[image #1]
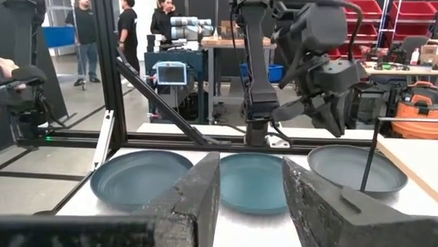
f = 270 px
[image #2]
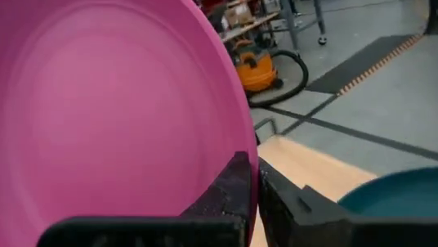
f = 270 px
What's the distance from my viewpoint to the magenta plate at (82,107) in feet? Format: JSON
{"result_ft": 0.5}
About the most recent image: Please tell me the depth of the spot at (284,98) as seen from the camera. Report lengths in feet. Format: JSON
{"result_ft": 8.6}
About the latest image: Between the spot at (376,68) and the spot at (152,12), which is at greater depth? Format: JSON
{"result": "spot at (376,68)"}
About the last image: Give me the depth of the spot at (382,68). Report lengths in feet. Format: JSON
{"result_ft": 7.9}
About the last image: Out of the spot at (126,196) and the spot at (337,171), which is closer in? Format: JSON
{"result": "spot at (126,196)"}
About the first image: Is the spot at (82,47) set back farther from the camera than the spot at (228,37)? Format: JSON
{"result": true}
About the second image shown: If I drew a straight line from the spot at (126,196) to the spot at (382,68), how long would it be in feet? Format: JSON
{"result_ft": 9.3}
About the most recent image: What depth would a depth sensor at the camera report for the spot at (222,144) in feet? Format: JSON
{"result_ft": 0.4}
